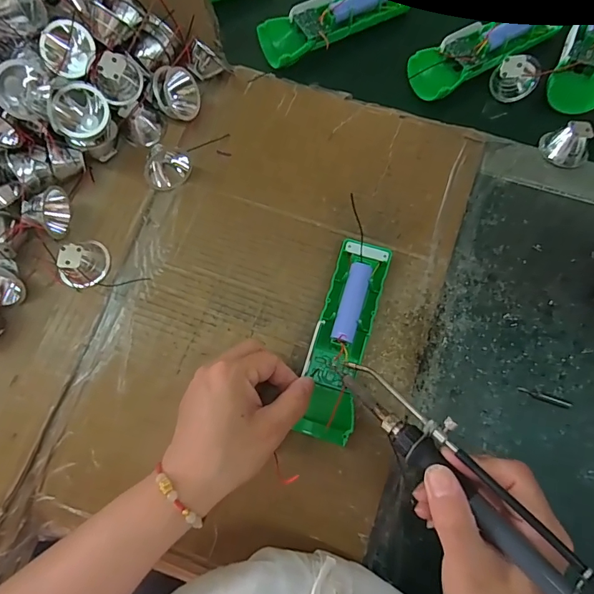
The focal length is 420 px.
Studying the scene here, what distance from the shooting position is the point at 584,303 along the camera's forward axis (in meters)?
0.332

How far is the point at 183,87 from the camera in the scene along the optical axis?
0.370m

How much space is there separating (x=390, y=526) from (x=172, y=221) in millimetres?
309

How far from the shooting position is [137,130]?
37.4cm

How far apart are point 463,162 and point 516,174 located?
0.047m

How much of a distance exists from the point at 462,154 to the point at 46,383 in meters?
0.395

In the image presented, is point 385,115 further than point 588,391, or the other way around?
point 385,115

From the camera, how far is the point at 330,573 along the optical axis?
9.77 inches

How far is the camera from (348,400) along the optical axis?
0.310 metres

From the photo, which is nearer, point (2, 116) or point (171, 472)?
point (171, 472)

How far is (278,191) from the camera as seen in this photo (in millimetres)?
377

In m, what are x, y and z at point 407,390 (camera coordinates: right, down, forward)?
(0.088, 0.075, 0.331)

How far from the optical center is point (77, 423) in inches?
13.15

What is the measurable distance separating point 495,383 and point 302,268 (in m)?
0.183

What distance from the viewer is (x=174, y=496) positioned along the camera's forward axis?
236 millimetres

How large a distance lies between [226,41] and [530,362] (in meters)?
0.447

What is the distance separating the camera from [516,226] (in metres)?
0.356

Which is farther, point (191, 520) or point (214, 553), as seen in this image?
point (214, 553)

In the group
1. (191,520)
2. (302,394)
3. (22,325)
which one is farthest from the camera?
(22,325)

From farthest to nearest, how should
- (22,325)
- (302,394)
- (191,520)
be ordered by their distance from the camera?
(22,325)
(302,394)
(191,520)

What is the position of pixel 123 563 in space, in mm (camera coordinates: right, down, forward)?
(-95, 146, 229)

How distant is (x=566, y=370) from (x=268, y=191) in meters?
0.289

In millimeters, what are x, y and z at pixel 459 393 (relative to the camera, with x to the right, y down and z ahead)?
(131, 78, 335)
